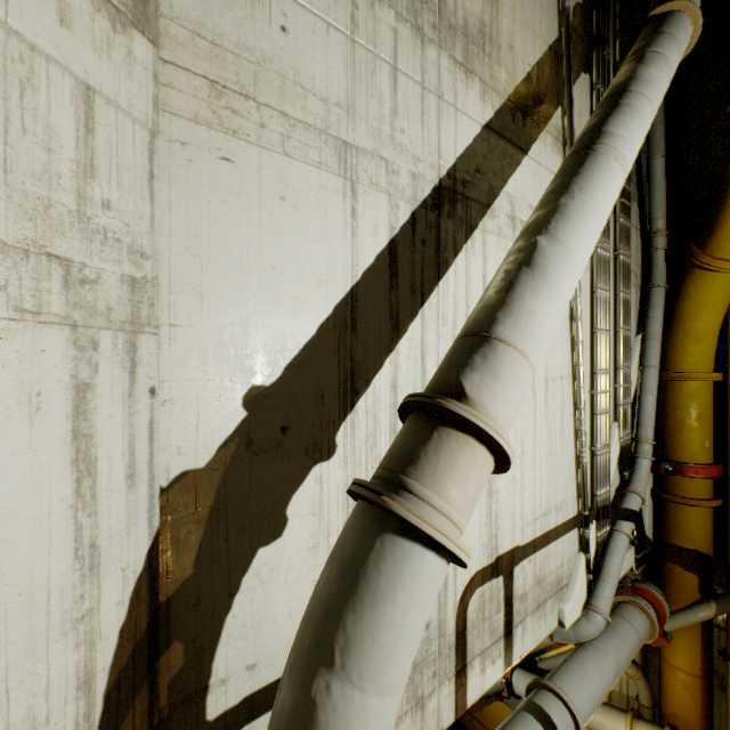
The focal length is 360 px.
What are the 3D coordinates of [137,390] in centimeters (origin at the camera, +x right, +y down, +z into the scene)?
(-118, 13, 189)

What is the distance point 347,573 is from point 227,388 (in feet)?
4.22

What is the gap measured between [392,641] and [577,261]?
2.32m

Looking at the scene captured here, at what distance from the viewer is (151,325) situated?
197cm

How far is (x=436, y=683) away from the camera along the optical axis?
3.40m

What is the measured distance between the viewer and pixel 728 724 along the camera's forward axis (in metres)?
6.21

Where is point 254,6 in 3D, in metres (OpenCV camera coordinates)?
(-0.71, -2.31, 2.35)

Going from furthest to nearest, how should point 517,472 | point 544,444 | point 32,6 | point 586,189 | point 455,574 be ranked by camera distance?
point 544,444 > point 517,472 > point 455,574 > point 586,189 > point 32,6

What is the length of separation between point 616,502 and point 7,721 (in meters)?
7.40

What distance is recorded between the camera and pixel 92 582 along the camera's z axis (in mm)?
1676

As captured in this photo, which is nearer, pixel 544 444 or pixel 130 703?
pixel 130 703

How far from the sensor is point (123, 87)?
1820mm

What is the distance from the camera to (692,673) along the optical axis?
20.9 feet

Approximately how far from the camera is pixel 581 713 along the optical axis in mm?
3982

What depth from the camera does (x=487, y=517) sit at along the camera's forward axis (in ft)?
12.8

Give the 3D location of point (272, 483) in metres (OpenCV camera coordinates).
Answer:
(-0.62, 0.78, 2.42)

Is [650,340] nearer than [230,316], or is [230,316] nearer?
[230,316]

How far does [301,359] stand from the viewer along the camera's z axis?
2.55 metres

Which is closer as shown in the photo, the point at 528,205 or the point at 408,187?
the point at 408,187

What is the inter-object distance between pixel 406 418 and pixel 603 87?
258 inches

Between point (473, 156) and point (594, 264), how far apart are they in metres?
2.86

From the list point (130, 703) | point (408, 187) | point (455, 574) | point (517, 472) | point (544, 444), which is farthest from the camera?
point (544, 444)

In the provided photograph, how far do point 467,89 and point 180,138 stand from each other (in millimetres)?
3018
